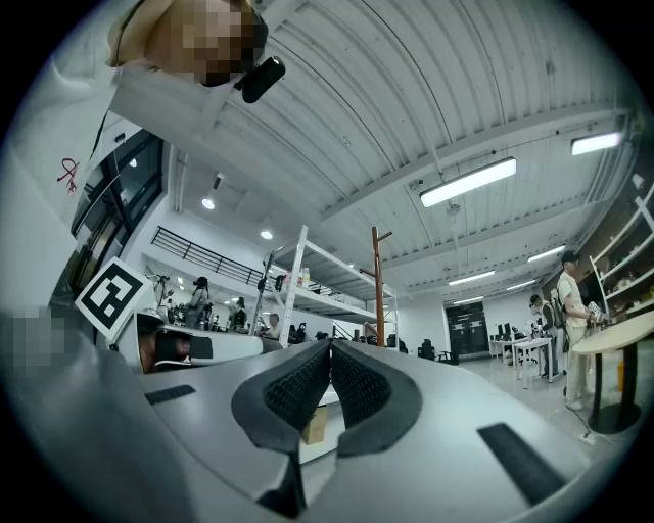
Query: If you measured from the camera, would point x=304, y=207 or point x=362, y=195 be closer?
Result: Should be point x=362, y=195.
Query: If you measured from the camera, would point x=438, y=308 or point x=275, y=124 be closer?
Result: Should be point x=275, y=124.
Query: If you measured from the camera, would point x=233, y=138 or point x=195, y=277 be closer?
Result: Should be point x=233, y=138.
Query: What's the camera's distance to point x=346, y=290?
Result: Around 2.38 m.
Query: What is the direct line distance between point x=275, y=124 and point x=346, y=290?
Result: Around 2.37 m, point to point.
